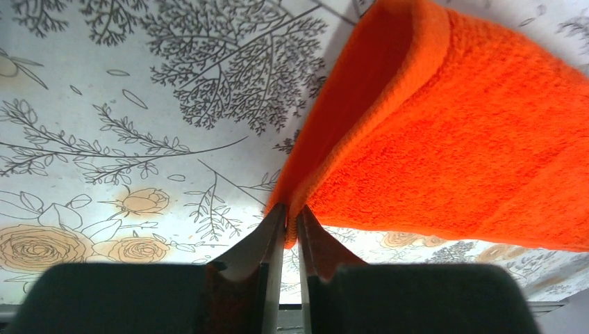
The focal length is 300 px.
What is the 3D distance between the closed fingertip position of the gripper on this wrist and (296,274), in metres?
0.093

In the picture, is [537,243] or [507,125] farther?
[537,243]

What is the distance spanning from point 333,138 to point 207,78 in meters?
0.055

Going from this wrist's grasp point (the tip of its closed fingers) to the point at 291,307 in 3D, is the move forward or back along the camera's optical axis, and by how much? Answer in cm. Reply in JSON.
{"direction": "forward", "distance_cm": 11.8}

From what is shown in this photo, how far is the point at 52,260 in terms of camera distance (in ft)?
0.474

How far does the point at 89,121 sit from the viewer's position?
0.100 meters

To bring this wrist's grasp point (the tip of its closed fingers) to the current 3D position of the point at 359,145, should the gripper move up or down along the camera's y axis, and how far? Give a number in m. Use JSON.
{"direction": "up", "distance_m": 0.030}

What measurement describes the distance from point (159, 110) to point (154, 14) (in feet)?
0.105

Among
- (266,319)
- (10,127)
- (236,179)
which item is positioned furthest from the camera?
(236,179)

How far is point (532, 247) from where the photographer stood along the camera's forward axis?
273 mm

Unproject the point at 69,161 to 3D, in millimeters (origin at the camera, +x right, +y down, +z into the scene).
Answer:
(-84, -3, 109)

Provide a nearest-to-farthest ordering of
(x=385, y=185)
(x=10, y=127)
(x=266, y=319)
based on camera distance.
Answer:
(x=266, y=319), (x=10, y=127), (x=385, y=185)

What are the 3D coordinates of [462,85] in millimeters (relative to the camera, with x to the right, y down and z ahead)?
(69, -34, 122)

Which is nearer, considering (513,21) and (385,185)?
(513,21)

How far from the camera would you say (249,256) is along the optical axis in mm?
82

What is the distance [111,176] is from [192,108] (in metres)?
0.046

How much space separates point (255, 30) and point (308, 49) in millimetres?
19

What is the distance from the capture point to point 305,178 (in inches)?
5.29

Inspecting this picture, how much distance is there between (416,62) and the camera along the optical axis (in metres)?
0.104

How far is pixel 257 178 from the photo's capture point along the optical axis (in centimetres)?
14.0

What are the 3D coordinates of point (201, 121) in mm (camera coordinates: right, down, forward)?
(-35, -18, 111)

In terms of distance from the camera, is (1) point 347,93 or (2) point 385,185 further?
(2) point 385,185

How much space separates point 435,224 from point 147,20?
0.638 feet

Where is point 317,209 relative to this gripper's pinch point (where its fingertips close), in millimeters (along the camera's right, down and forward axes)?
(14, 1, 10)

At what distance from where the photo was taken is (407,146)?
0.144 meters

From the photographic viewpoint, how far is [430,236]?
0.212 meters
